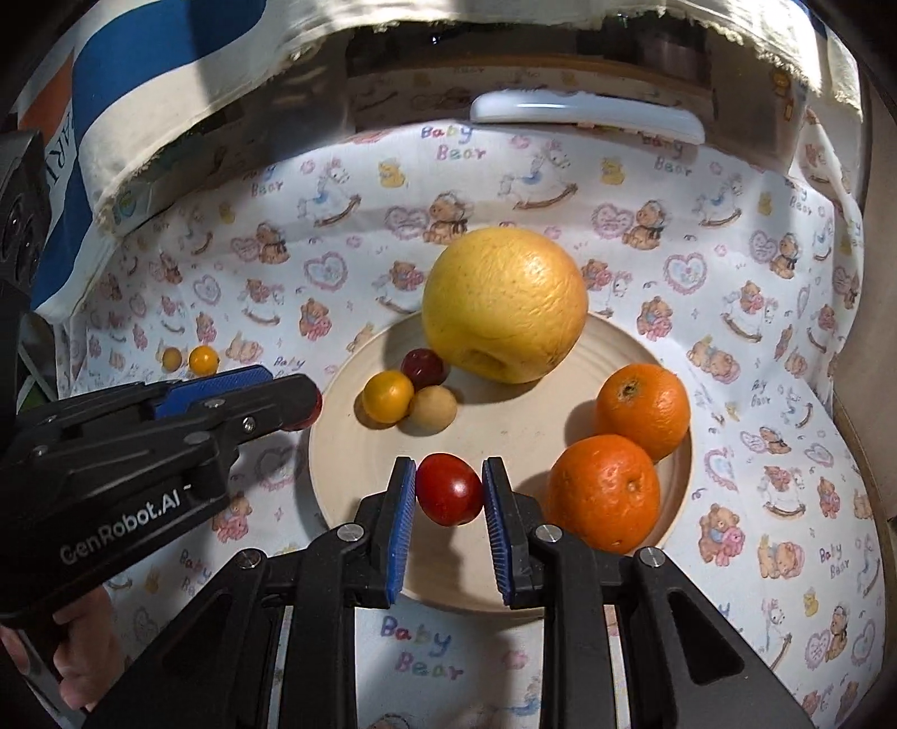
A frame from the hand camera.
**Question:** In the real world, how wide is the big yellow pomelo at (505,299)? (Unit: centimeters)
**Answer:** 8.3 cm.

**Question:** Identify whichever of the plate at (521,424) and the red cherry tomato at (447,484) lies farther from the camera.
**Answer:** The plate.

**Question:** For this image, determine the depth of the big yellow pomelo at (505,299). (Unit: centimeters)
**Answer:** 14.9 cm.

